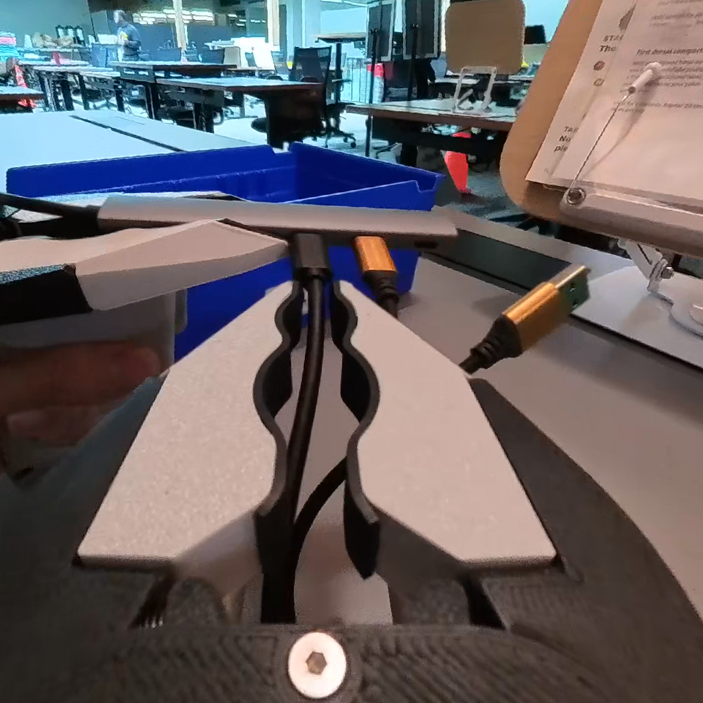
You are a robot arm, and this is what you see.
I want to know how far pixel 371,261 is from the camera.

The scene depth at pixel 371,261 is 15.1 cm.

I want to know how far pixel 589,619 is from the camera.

The scene depth at pixel 589,619 is 6.1 cm.

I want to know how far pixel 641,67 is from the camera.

The scene depth at pixel 641,67 is 32.0 cm.

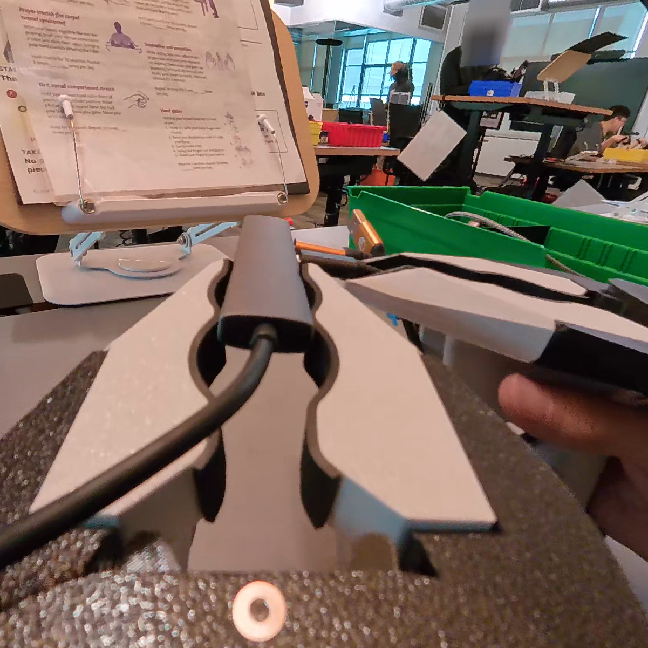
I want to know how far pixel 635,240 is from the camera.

The scene depth at pixel 635,240 is 50.2 cm.

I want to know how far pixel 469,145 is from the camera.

The scene depth at pixel 469,145 is 341.6 cm.

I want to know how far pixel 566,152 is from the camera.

The scene depth at pixel 566,152 is 430.2 cm.

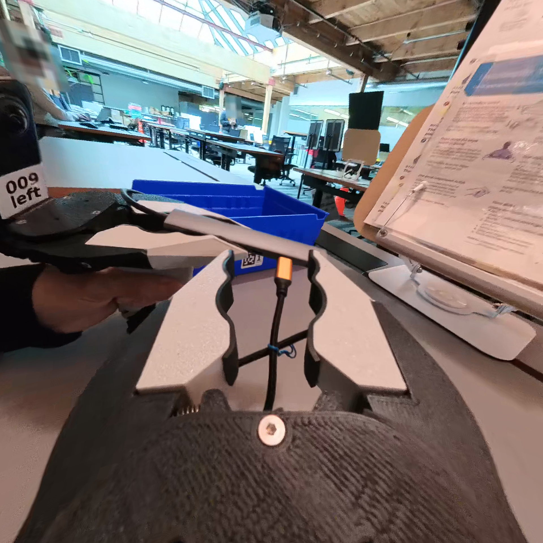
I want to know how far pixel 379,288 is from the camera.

The scene depth at pixel 379,288 is 41.2 cm.

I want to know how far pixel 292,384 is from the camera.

The scene depth at pixel 292,384 is 22.1 cm.

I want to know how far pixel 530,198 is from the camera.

The scene depth at pixel 530,198 is 26.1 cm.

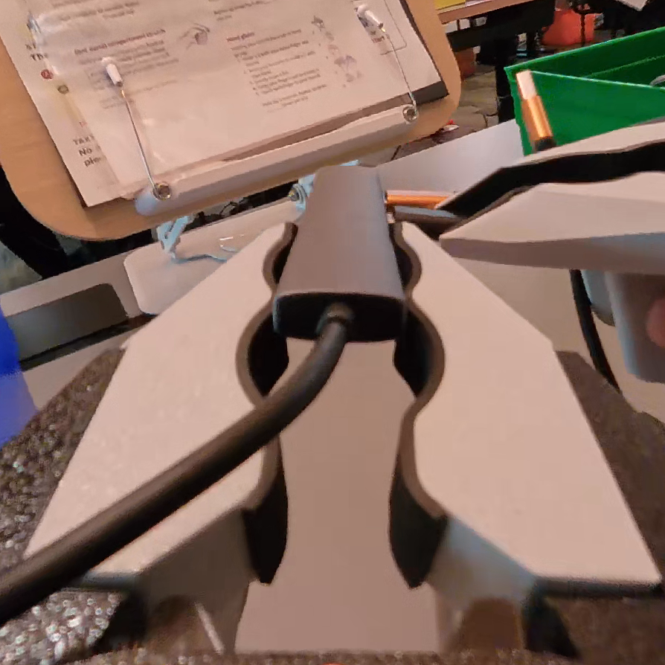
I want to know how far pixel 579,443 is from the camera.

The scene depth at pixel 579,443 is 8.0 cm.

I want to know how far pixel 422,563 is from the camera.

The scene depth at pixel 422,563 is 7.6 cm.

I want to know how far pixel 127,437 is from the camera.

The scene depth at pixel 127,437 is 8.1 cm.

